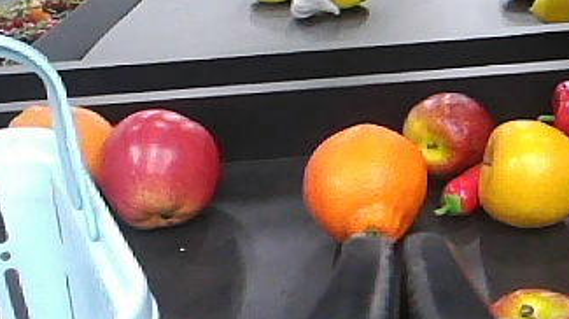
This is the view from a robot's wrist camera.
Query: Confirm or deny: the dark apple at (160, 167) is wider than 4 cm.
Result: yep
Query: Can you tell me which is farther away, the basket at (0, 312) or the dark apple at (160, 167)?
Result: the dark apple
